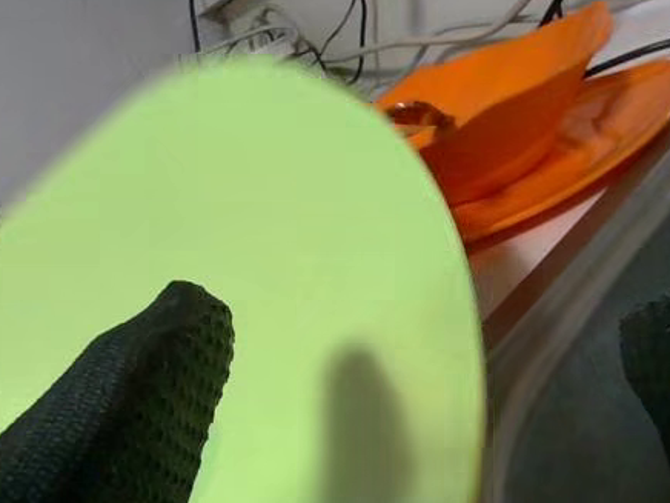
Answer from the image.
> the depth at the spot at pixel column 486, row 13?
It's roughly 53.5 cm from the lens.
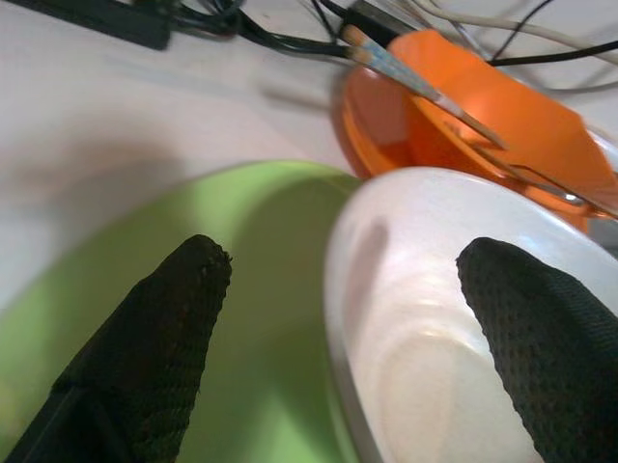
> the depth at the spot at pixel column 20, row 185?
It's roughly 16.2 cm from the lens.
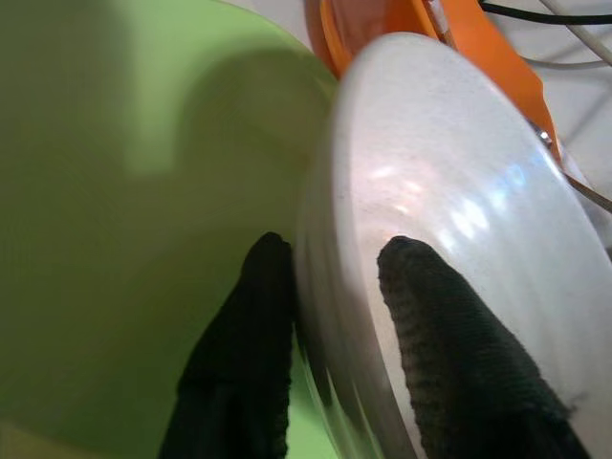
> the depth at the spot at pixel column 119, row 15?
It's roughly 13.0 cm from the lens.
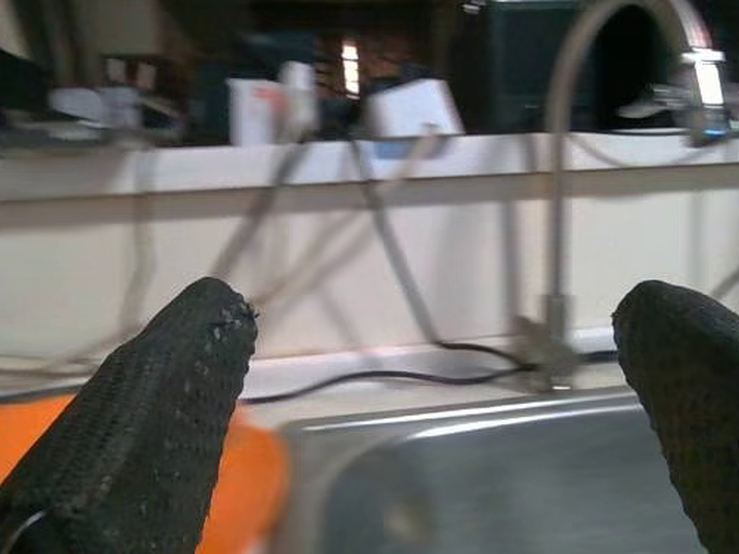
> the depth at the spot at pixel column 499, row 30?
It's roughly 57.0 cm from the lens.
